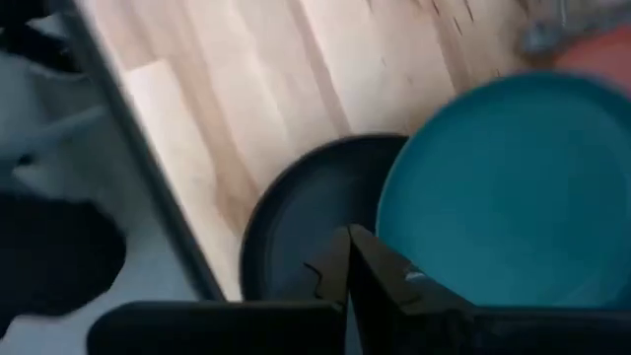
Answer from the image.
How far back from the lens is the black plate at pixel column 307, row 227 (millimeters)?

Roughly 243 millimeters.

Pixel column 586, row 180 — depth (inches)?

Looks like 8.2 inches.

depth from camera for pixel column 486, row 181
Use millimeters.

Maybe 213 millimeters.

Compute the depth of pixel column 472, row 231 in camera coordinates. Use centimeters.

It's about 21.8 centimeters away.

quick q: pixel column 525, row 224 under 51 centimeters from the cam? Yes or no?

yes

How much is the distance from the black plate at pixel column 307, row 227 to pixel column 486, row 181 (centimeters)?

roughly 13.0 centimeters

